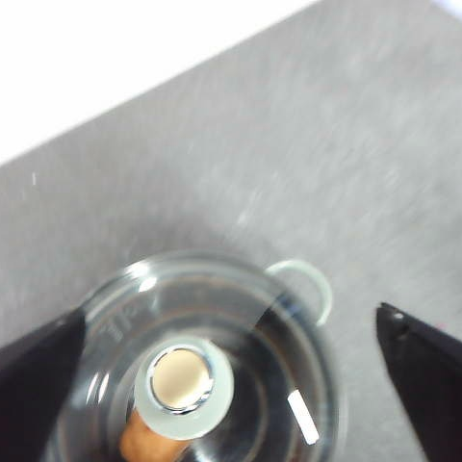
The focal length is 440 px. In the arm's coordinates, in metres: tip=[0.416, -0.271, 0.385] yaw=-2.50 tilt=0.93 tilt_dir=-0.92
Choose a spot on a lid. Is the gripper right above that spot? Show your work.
Lid: pixel (280, 394)
Where the gripper would land: (238, 452)
Error right in the picture ≈ 0.039 m
Error up in the picture ≈ 0.044 m
Picture right, in the arm's axes = (cos(yaw), sin(yaw)) = (cos(-2.50), sin(-2.50)) = (-0.801, -0.598)
Picture up, in the arm's axes = (-sin(yaw), cos(yaw)) = (0.598, -0.801)
Move = error right × picture right + error up × picture up = 0.039 × (-0.801, -0.598) + 0.044 × (0.598, -0.801) = (-0.005, -0.059) m
Goal = tip + move = (0.416, -0.271) + (-0.005, -0.059) = (0.411, -0.330) m
Length of the move = √((-0.005)² + (-0.059)²) = 0.059 m
Lined up (within 0.02 m)? 0.059 ≥ 0.02, so no
